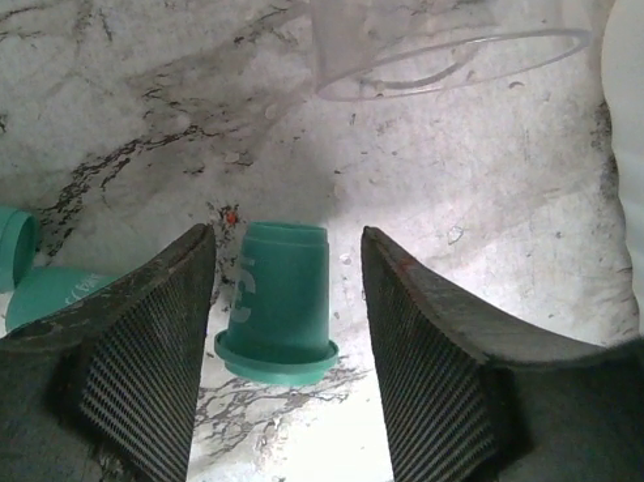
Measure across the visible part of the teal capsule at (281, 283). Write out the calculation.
Physical size ≈ 4.2 cm
Edges: (273, 382), (287, 224)
Apparent size = √((287 − 273)² + (382 − 224)²) = 159 px
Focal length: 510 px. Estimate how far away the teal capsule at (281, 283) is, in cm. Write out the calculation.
Depth = focal length × physical size / apparent size = 510 × 4.2 / 159 = 13.5 cm
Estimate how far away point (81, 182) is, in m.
0.163
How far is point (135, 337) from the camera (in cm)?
7.6
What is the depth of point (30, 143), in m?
0.161
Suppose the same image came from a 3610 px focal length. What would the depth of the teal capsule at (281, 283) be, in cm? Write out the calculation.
Depth = focal length × physical size / apparent size = 3610 × 4.2 / 159 = 95.4 cm
